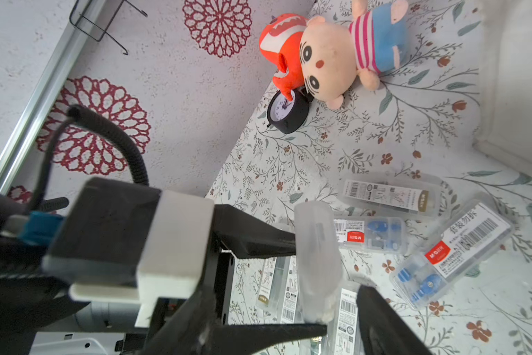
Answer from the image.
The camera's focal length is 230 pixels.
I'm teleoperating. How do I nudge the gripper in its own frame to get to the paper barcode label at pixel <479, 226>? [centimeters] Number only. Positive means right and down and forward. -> [19.4, 6.6, 12.4]
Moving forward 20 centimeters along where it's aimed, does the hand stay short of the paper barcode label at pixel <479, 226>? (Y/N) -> N.
